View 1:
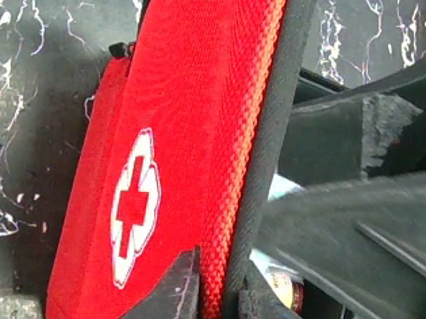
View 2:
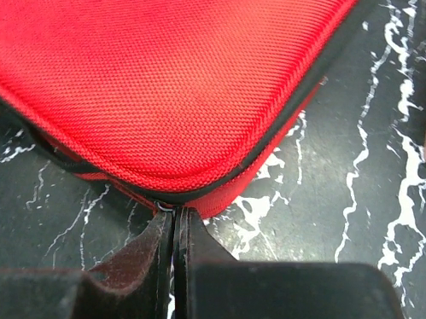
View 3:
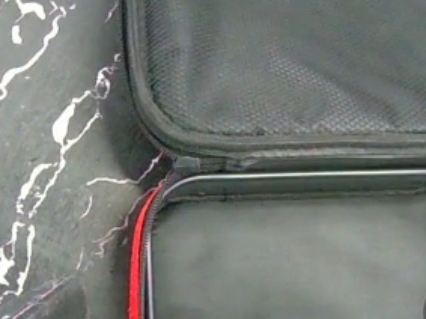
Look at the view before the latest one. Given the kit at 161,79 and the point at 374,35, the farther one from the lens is the point at 374,35.
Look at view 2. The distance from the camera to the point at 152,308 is 7.8 cm.
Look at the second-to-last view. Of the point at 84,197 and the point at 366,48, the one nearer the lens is the point at 84,197.
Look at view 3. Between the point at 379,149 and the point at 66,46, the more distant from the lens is the point at 66,46.
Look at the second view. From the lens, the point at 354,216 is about 22.1 cm away.
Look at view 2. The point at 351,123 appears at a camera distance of 24.3 cm.
